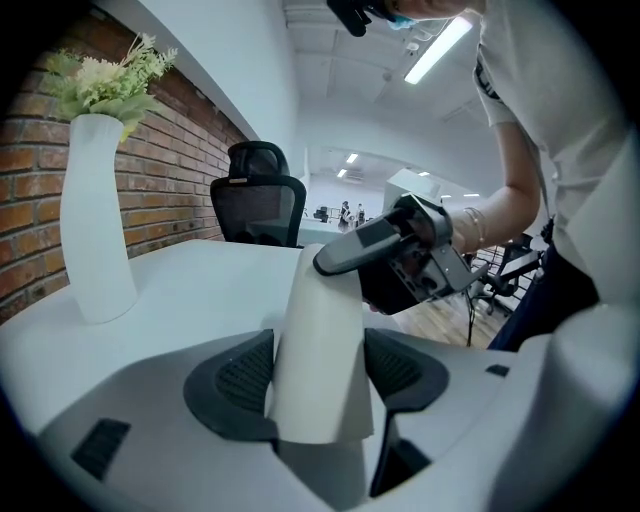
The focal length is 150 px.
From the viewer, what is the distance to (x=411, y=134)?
2.13 m

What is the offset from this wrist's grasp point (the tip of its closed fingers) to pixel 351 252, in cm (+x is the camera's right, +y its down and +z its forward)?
(1.9, -5.6, 1.9)

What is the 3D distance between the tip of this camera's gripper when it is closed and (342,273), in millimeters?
43

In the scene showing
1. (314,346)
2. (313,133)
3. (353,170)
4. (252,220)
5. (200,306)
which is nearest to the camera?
(314,346)

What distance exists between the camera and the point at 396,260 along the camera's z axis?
14.9 centimetres

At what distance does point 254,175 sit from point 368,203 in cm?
588.6

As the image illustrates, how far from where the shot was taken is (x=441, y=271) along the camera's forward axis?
125 mm

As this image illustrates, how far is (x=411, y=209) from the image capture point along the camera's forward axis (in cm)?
13.9

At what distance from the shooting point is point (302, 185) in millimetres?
543

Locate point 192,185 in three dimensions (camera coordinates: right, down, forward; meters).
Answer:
(-0.618, -0.339, 0.563)

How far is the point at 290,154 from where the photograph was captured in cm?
214.6

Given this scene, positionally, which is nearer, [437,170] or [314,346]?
[314,346]

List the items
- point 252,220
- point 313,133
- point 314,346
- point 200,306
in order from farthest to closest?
1. point 313,133
2. point 252,220
3. point 200,306
4. point 314,346

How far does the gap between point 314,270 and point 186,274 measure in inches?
10.80

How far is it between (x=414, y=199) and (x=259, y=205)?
1.982 ft

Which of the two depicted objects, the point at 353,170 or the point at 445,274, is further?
the point at 353,170

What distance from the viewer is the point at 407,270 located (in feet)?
0.49

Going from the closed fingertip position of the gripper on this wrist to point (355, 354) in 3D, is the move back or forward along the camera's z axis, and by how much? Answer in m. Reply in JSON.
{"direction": "back", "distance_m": 0.023}

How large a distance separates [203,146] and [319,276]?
944 millimetres

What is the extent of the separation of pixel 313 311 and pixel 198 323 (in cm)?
14.5

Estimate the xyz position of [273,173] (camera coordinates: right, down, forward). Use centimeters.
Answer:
(-19.2, -33.8, 56.3)

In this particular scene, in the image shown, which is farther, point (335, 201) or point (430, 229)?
point (335, 201)

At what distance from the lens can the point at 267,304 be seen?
7.74 inches

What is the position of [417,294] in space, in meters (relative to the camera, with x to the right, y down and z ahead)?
(0.106, 0.043, 0.145)

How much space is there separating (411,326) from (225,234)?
168.1 cm

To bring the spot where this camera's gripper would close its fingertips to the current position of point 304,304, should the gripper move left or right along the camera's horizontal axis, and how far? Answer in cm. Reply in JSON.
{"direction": "left", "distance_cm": 1.9}

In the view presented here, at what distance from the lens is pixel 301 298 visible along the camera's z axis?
0.10 metres
